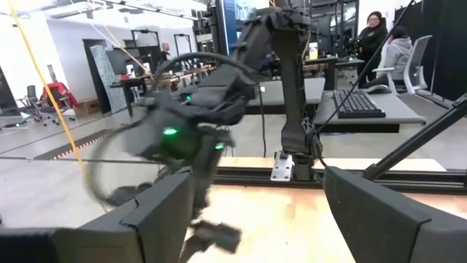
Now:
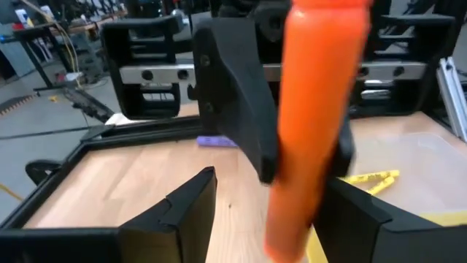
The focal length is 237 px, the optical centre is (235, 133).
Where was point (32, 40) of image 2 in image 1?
[130, 87]
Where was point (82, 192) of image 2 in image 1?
hidden
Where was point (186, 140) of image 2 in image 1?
[253, 187]
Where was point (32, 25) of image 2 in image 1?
[134, 76]
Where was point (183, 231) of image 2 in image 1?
on the gripper
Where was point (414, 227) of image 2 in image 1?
on the gripper
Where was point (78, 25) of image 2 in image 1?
[165, 78]
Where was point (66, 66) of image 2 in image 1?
hidden
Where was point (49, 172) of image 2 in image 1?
hidden
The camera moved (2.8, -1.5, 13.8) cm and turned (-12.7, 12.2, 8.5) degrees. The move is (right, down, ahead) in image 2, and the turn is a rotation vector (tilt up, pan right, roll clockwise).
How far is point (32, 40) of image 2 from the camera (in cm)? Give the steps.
Same point in image 1: (130, 87)
Lens distortion: small
Corrected for the turn = (130, 87) rotated by (12.7, -12.2, -8.5) degrees = (40, 42)
Shift in x = 40 − 32 = 8 px, too small to triangulate
Depth ≈ 336.0 cm
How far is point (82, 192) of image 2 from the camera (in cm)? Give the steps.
Same point in image 1: hidden, so can't triangulate
Depth ≈ 42.4 cm
